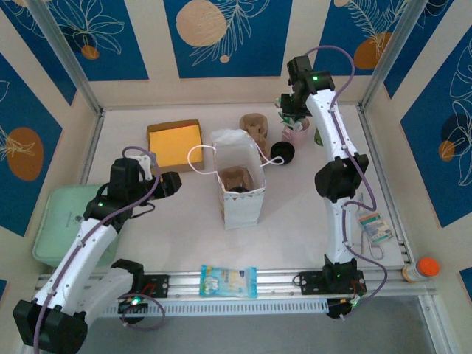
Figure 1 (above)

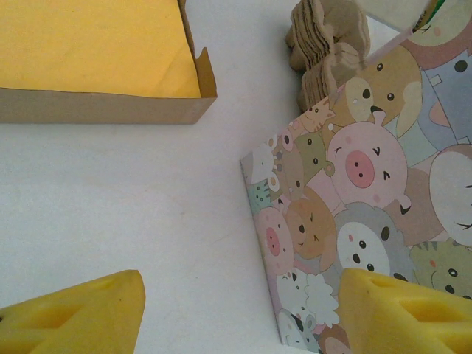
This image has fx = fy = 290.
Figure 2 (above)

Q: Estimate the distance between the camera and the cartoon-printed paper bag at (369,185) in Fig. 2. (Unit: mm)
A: 198 millimeters.
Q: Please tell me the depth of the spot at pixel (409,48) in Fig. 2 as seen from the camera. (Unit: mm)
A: 170 millimeters.
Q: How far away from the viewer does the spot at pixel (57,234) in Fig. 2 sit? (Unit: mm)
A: 234 millimeters.
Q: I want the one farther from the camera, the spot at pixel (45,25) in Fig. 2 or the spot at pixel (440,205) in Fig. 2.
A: The spot at pixel (45,25) in Fig. 2.
